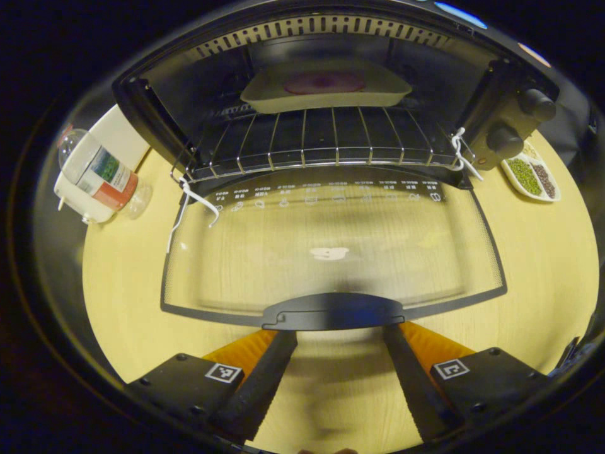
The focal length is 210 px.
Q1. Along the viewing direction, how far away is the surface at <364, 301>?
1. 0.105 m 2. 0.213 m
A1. 1.

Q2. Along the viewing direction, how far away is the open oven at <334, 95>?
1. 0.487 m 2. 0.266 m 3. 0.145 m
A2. 3.

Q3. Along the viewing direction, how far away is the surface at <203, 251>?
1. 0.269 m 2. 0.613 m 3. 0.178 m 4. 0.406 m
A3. 3.

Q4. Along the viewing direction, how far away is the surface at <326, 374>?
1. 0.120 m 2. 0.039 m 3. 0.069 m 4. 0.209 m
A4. 1.

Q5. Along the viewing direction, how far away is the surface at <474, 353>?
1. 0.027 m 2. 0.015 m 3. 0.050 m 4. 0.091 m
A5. 3.

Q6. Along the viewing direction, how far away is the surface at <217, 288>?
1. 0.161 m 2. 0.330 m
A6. 1.

